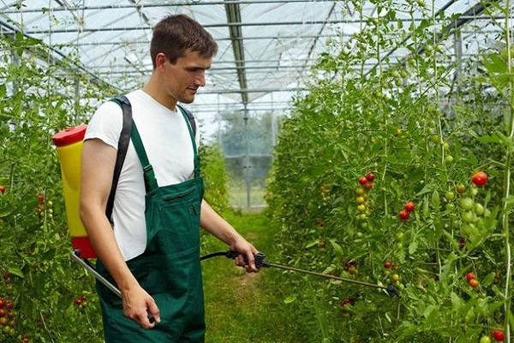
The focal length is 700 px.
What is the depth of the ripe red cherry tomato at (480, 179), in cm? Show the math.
Endpoints: (471, 179), (488, 179)
True size ≈ 3.8 cm
Size in pixels = 488 − 471 = 17 px
Distance from the camera = focal length × true size / size in pixels = 700 × 3.8 / 17 = 156.5 cm
